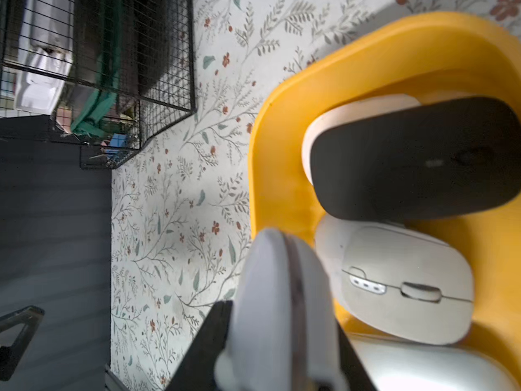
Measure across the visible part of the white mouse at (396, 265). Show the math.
Real span ≈ 5.9 cm
Edge pixels: (377, 329), (407, 229)
Apparent span = √((407 − 377)² + (329 − 229)²) = 104 px
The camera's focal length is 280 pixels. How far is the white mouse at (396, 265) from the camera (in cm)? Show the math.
Distance = focal length × real span ÷ apparent span = 280 × 5.9 ÷ 104 = 15.9 cm
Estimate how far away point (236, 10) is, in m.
0.34
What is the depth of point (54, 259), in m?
0.62
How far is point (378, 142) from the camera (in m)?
0.16
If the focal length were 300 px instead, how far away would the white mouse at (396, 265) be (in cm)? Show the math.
Distance = focal length × real span ÷ apparent span = 300 × 5.9 ÷ 104 = 17.0 cm
